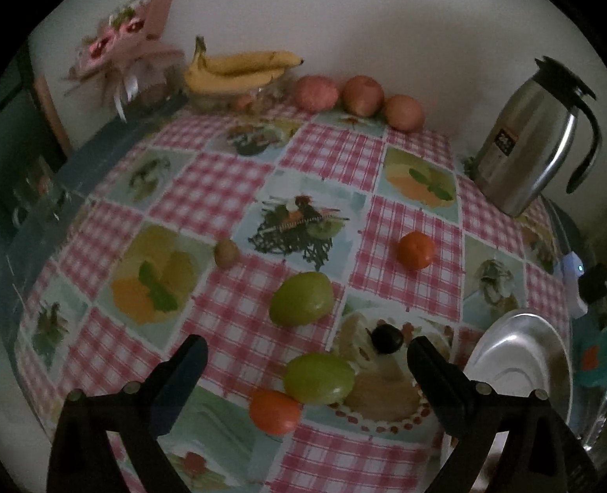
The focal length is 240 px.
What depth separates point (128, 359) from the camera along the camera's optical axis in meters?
0.161

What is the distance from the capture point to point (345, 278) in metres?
0.215

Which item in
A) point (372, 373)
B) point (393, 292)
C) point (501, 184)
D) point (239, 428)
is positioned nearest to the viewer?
point (239, 428)

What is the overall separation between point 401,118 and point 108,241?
0.467m

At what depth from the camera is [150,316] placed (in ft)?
0.613

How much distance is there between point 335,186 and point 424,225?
11.4 cm

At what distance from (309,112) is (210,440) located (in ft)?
1.540

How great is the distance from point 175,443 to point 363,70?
57.5 centimetres

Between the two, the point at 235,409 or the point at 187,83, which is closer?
the point at 235,409

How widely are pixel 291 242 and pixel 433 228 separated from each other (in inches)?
6.49

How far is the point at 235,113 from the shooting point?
371 mm

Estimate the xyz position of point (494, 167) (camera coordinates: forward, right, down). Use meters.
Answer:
(0.260, 0.283, -0.125)

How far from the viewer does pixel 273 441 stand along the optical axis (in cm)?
13.8

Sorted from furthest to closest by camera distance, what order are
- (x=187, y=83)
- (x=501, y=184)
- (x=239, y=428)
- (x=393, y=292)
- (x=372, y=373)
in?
(x=187, y=83), (x=501, y=184), (x=393, y=292), (x=372, y=373), (x=239, y=428)

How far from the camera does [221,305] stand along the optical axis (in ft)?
0.651

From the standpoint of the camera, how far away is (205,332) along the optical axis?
0.185m

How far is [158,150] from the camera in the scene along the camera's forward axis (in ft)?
1.046

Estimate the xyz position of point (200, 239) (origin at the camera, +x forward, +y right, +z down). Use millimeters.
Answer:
(234, -107, -9)

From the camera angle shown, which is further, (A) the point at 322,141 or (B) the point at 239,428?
(A) the point at 322,141

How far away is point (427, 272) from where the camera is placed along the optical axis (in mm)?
221

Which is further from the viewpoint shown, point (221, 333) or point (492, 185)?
point (492, 185)

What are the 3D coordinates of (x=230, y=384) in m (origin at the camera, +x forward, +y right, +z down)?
(0.163, -0.059, 0.109)

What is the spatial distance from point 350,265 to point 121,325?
0.776 feet
